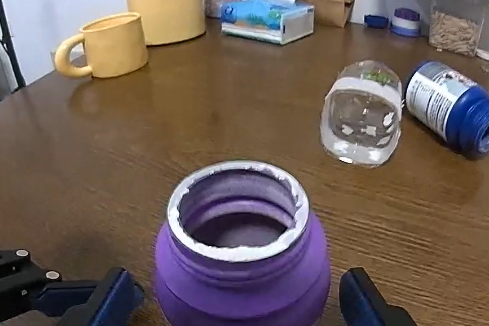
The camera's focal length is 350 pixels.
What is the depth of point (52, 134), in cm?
34.3
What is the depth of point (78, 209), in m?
0.25
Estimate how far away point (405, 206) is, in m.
0.23
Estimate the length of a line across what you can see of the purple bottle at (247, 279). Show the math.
Real size ~ 5.4 cm
Edges: (154, 279), (329, 279)
Size in pixels = 329 - 154 = 175 px
